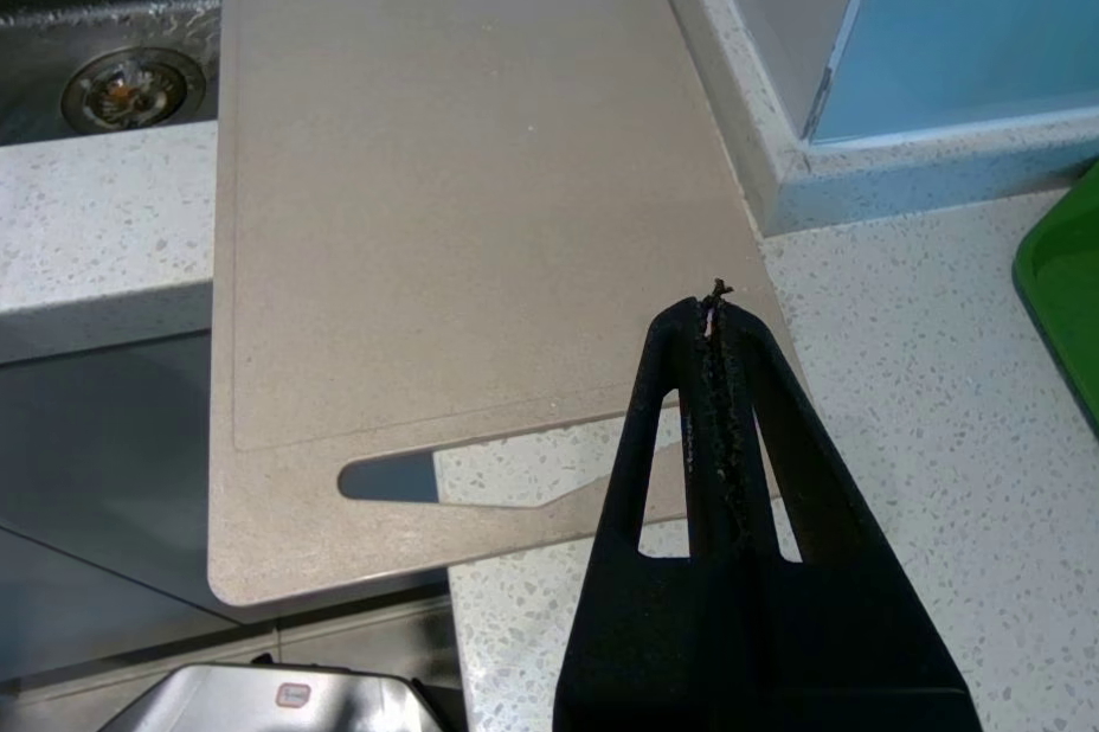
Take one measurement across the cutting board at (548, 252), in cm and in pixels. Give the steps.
True size ≈ 24.7 cm
Edges: (215, 283), (757, 233)
Size in pixels = √((757 - 215)² + (283 - 233)²) = 544 px
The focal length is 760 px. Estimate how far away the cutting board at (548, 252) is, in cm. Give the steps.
Depth = focal length · true size / size in pixels = 760 · 24.7 / 544 = 34.5 cm
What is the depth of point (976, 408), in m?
0.340
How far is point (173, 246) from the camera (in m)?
0.341
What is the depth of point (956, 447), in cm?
33.0
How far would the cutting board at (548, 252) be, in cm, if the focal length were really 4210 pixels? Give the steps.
Depth = focal length · true size / size in pixels = 4210 · 24.7 / 544 = 191.2 cm
